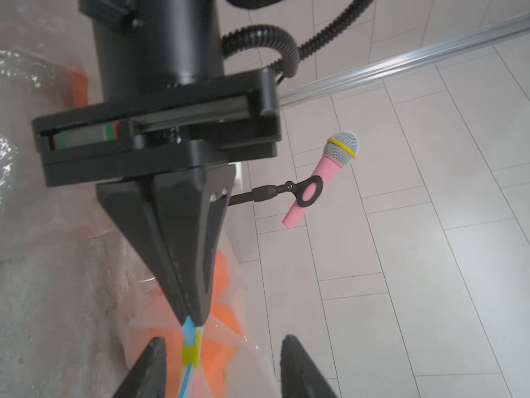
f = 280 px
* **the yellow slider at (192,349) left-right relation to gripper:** Left.
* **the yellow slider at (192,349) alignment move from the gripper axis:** Left: 0.7in, down: 1.8in.
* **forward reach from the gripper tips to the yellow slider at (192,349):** 1.1in.
